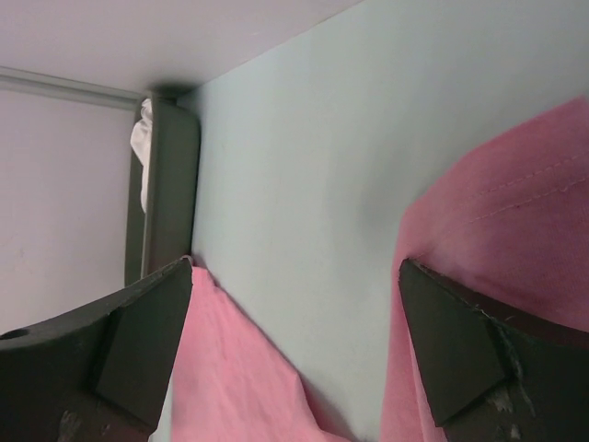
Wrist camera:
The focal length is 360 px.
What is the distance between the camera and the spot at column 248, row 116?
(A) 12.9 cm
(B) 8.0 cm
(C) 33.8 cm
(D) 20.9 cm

C

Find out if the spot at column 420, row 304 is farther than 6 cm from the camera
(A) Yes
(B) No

A

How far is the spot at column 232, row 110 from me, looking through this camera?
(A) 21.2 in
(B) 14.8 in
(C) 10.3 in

B

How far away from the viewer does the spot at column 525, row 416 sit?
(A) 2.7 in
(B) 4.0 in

A

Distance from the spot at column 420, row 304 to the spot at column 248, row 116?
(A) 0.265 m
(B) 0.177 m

A

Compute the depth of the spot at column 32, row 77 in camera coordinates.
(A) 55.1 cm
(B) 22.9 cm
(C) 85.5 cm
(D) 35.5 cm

A

